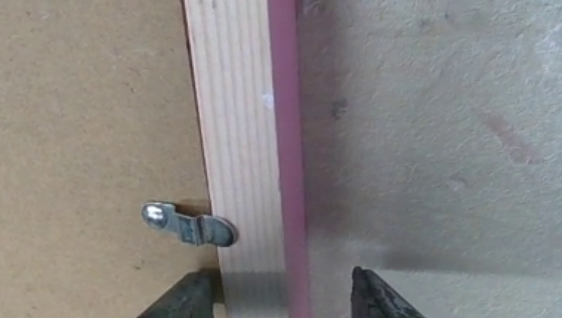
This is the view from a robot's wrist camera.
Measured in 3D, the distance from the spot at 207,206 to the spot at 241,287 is 2 cm.
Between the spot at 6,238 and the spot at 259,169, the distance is 9 cm.
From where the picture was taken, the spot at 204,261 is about 16 cm away.
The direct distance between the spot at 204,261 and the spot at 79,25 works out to 6 cm.
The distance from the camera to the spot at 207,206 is 15 cm.
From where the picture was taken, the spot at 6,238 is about 18 cm away.
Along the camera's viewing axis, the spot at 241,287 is 15 cm out.
